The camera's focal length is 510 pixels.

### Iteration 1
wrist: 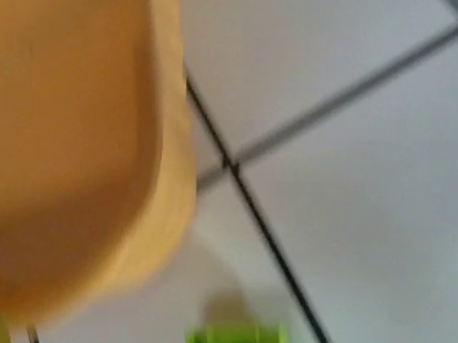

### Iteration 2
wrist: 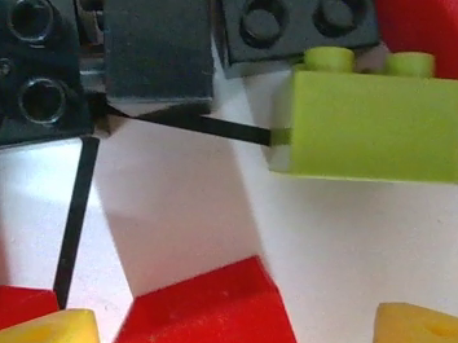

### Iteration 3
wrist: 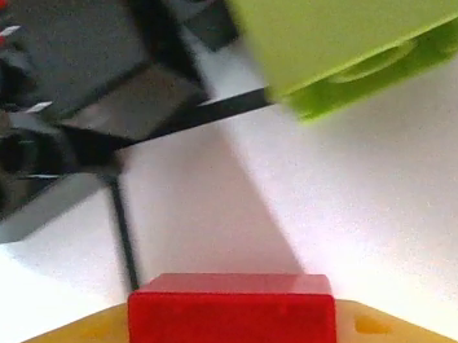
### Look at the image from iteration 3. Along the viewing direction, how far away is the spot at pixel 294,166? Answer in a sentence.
The spot at pixel 294,166 sits about 10.1 centimetres away.

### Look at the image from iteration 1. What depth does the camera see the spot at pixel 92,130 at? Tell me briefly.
Approximately 20.8 centimetres.

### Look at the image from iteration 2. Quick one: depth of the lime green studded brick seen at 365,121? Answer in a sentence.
That's 9.2 centimetres.

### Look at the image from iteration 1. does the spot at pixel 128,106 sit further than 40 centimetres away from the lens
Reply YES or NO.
NO.

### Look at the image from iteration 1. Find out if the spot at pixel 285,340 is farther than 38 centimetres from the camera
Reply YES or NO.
NO.

